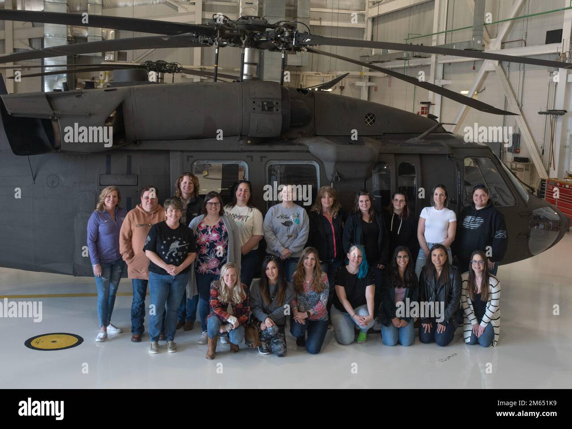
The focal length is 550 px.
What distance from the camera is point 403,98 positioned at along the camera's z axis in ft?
77.4

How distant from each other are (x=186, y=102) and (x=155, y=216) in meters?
1.84

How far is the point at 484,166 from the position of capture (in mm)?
8218

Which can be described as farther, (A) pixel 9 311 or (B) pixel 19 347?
(A) pixel 9 311

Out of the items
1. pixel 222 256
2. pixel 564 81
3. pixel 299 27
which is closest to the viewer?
pixel 222 256

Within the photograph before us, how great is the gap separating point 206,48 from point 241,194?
18538 millimetres

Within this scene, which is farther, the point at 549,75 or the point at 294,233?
the point at 549,75

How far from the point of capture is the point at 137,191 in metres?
7.52

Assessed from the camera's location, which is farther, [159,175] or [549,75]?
[549,75]

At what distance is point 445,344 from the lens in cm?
683

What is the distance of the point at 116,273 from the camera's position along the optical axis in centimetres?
678

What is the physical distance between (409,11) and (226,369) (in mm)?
20555

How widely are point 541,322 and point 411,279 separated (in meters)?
2.55

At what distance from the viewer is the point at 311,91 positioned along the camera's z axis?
328 inches

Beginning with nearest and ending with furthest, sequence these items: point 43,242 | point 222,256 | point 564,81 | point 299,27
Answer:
point 222,256, point 43,242, point 564,81, point 299,27

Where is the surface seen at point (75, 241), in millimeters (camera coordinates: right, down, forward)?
(-2858, 362, 7457)

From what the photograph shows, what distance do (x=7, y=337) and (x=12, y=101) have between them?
2908mm

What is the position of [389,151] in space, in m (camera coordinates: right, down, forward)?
(1.50, -0.90, 7.93)

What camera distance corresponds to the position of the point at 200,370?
597 cm

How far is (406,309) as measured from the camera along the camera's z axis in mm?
6820

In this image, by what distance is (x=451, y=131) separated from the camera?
20.0 m

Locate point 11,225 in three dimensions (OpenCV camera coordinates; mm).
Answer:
(-3831, 147, 7679)
